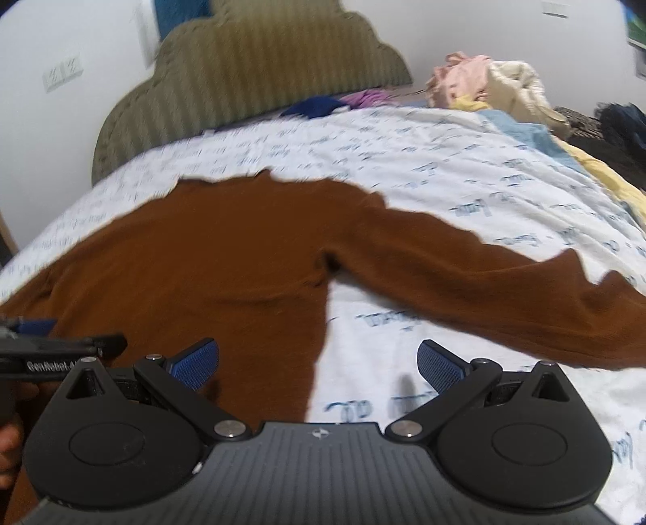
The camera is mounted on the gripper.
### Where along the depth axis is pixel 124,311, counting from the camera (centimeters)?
I'd estimate 23.8 cm.

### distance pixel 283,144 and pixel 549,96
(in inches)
Straight line: 73.7 in.

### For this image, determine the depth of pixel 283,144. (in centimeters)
It's 56.3 cm away.

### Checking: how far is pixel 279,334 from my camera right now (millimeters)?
About 194 mm.

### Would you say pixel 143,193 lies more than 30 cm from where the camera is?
yes

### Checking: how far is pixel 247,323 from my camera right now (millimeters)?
Looks like 208 mm.

